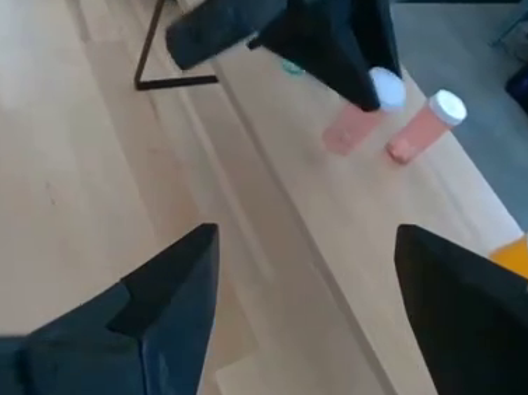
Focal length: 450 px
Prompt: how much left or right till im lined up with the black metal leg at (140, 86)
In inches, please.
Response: left by 5.5 inches

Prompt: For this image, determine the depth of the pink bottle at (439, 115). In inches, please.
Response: about 12.5 inches

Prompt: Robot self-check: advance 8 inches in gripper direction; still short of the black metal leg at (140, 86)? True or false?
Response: true

